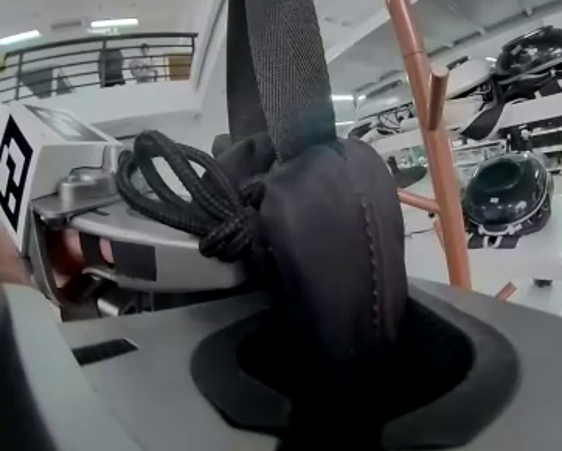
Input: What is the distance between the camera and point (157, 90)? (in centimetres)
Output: around 380.9 centimetres
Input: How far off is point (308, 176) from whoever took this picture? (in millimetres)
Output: around 75 millimetres
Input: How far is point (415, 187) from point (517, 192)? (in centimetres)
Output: around 43.1 centimetres
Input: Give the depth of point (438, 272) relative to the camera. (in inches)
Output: around 26.7 inches
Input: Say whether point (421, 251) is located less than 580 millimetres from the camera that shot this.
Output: nope
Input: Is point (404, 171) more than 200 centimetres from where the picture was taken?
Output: nope
